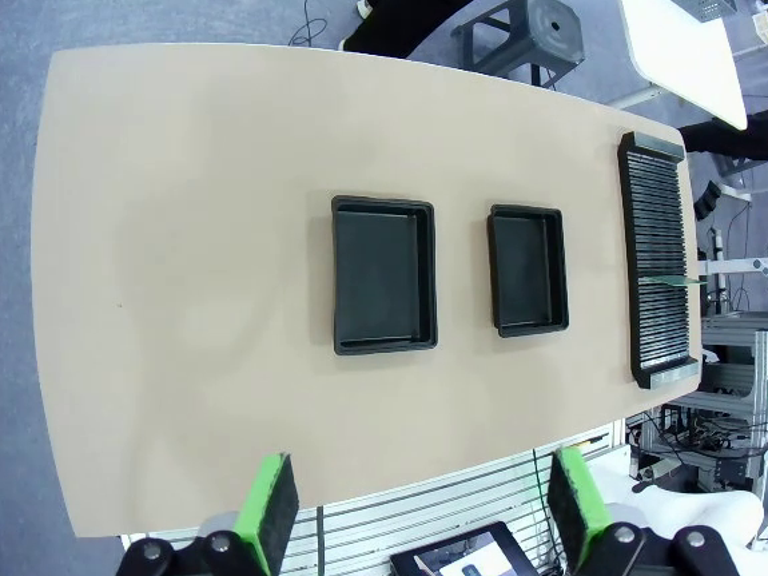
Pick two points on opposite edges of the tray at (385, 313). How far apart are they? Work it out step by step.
Real size: about 12.6 cm
Opposite edges: (336, 276), (433, 274)
Size in the image = sqrt((433 - 336)^2 + (276 - 274)^2) = 97 px
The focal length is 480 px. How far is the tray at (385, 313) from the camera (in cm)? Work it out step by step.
Depth = focal length * real size / size in the image = 480 * 12.6 / 97 = 62.4 cm
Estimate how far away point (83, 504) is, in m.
0.439
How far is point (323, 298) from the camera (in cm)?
58.1
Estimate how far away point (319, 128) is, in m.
0.571
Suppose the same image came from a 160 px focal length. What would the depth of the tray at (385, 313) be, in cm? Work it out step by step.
Depth = focal length * real size / size in the image = 160 * 12.6 / 97 = 20.8 cm
